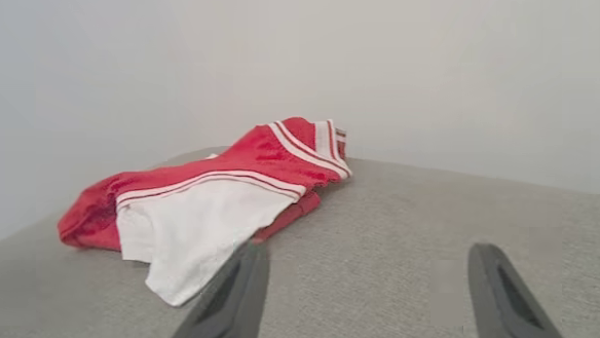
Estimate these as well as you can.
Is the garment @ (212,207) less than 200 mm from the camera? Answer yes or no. no
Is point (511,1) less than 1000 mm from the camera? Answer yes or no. yes
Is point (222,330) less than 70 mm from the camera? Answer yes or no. no
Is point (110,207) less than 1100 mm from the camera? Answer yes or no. yes
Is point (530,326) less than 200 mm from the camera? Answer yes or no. yes
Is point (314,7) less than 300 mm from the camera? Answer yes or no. no
